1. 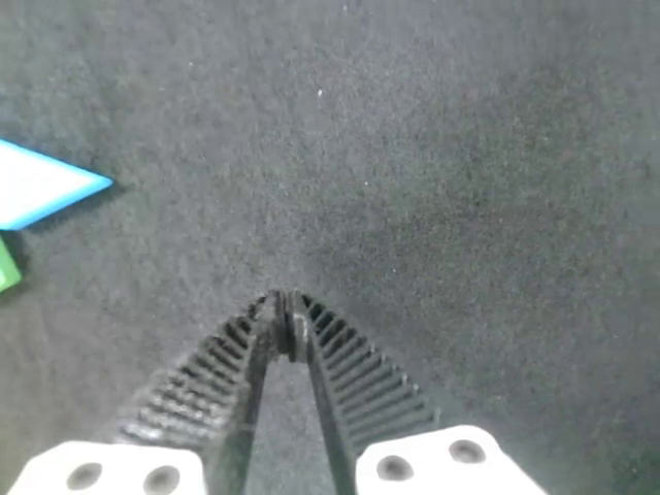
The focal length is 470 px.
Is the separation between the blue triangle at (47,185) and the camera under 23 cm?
Yes
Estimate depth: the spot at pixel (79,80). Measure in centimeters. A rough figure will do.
15 cm
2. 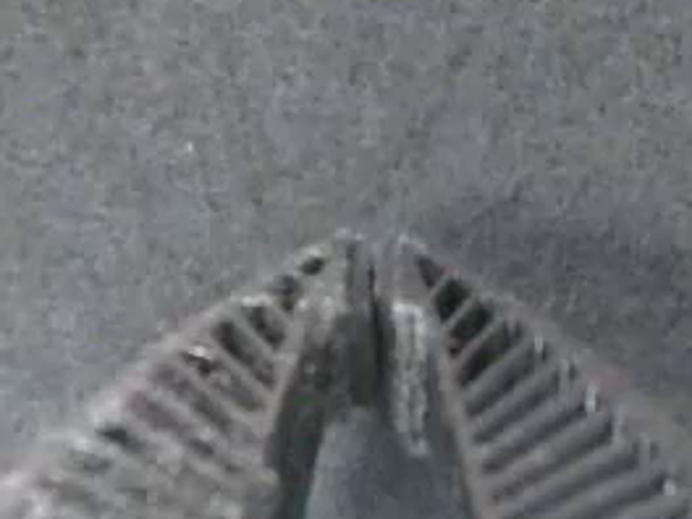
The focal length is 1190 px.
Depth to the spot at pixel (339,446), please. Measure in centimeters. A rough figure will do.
13 cm
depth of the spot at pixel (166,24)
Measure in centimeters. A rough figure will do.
14 cm
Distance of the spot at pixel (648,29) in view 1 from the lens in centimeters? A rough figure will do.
14 cm
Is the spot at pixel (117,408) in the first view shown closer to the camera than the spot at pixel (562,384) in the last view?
No
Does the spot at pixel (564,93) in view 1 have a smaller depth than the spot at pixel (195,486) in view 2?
No
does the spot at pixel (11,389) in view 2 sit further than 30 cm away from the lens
No
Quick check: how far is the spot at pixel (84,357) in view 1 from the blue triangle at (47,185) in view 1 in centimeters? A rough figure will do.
5 cm
